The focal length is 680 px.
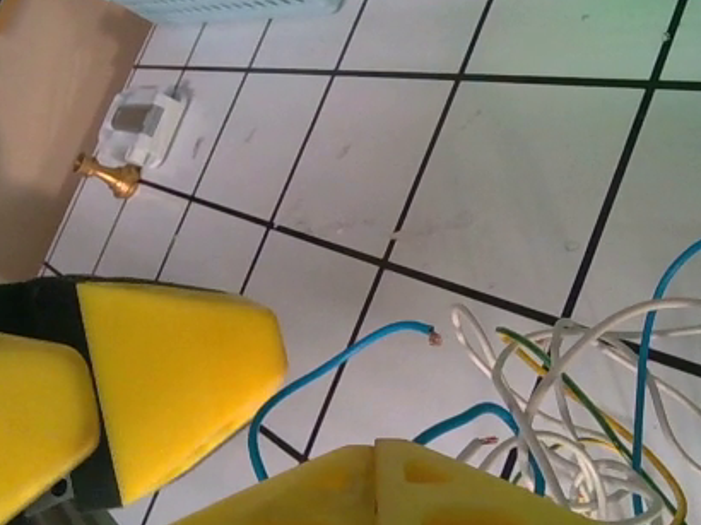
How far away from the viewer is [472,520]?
72 millimetres

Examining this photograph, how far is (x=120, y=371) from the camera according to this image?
4.54 inches

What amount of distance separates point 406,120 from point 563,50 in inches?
3.45

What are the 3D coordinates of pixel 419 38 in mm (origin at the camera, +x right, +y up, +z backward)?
(38, 121, -360)

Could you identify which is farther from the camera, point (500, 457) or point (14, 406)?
point (500, 457)

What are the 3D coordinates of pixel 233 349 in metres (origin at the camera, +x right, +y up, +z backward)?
(-0.022, -0.016, -0.129)

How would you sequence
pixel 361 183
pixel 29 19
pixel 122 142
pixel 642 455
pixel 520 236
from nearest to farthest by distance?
pixel 642 455
pixel 520 236
pixel 361 183
pixel 122 142
pixel 29 19

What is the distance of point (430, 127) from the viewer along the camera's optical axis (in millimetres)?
334

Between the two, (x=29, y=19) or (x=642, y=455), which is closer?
(x=642, y=455)

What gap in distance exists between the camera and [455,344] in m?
0.284

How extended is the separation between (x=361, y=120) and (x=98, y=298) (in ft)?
0.903

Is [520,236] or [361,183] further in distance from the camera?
[361,183]

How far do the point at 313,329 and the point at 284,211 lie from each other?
8.3cm

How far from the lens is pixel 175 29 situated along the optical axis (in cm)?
59.1

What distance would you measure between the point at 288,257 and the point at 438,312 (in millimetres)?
113

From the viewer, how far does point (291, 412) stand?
33.7 centimetres

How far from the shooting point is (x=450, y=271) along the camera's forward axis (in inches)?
11.71

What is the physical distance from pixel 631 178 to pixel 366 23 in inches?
8.16

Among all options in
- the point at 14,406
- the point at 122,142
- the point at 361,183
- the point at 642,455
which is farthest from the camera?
the point at 122,142

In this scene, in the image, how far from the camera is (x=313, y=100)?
0.410 metres

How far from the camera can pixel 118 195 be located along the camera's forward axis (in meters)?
0.542

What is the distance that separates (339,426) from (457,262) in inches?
3.65

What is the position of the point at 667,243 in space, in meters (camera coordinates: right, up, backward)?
(0.112, 0.007, -0.235)
